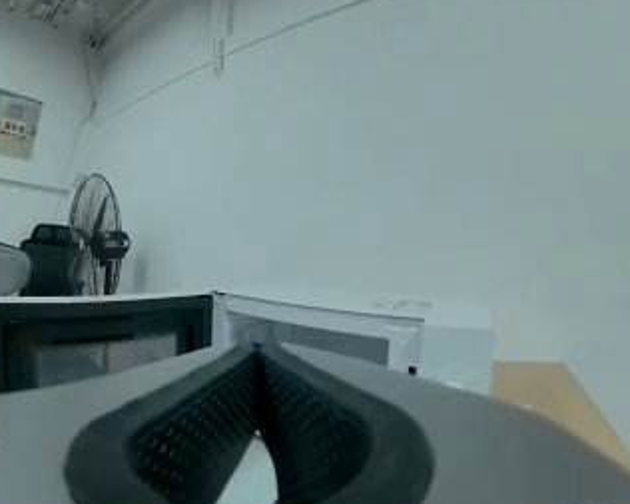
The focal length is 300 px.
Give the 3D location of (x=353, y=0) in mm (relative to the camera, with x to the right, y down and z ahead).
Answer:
(203, -1031, 996)

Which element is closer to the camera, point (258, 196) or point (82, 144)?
point (258, 196)

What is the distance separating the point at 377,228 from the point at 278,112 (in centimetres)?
63.9

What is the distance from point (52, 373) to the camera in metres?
0.29

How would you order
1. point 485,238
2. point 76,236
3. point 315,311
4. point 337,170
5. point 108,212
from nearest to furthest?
point 315,311 < point 485,238 < point 337,170 < point 108,212 < point 76,236

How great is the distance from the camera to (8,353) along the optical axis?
242 mm

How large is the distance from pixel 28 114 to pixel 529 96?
118.88 inches

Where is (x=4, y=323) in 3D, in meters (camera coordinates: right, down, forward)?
(-0.341, 0.102, 0.238)

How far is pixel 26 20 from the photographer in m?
1.27

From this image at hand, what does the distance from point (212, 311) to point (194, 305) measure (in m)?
0.04

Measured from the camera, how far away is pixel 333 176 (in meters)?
1.07

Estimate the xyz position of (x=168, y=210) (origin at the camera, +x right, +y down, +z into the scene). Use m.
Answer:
(-0.774, -0.204, 1.462)

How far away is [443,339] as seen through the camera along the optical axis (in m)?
0.33

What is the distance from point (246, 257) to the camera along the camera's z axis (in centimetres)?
123.7

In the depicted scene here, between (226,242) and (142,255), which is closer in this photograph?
(226,242)

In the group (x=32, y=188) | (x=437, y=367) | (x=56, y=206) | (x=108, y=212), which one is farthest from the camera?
(x=56, y=206)

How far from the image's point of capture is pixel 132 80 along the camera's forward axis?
1.67m

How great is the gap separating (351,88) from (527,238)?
2.541 ft

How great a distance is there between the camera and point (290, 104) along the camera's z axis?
1.14m

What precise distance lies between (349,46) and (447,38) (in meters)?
0.37

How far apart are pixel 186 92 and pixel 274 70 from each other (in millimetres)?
603

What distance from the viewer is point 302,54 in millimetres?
1109

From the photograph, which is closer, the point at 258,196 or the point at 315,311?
the point at 315,311
